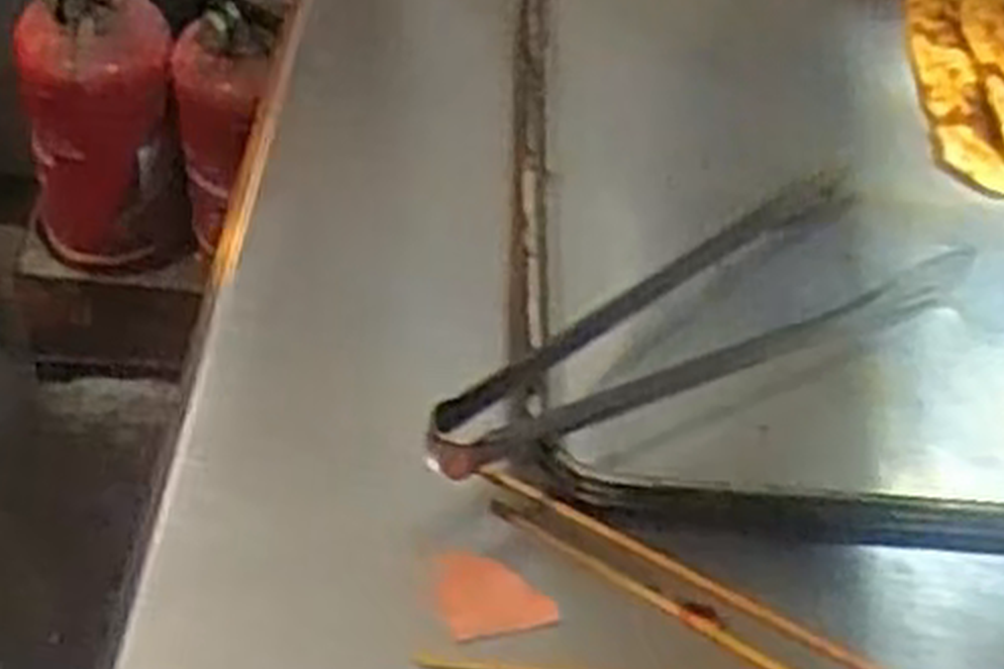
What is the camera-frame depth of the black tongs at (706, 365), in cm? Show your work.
Edge pixels: (427, 448), (971, 252)
Actual size across the view ≈ 26.6 cm
Apparent size = √((971 − 427)² + (448 − 252)²) = 578 px
Focal length ≈ 1420 px
Distance from the camera = focal length × actual size / apparent size = 1420 × 26.6 / 578 = 65.3 cm
